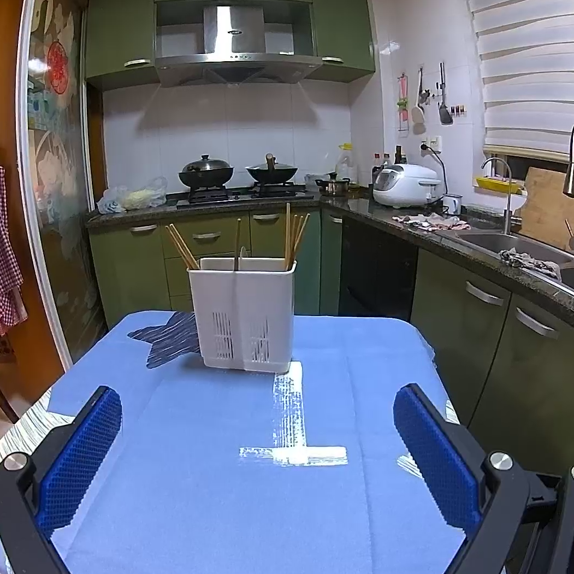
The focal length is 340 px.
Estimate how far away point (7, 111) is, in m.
0.865
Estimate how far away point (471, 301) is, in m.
0.762
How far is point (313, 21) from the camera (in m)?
1.493
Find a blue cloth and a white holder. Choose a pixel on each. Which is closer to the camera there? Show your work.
Blue cloth: pixel (234, 484), depth: about 31.0 cm
White holder: pixel (242, 314), depth: about 45.9 cm
Comparison: 31.0 < 45.9
Answer: blue cloth
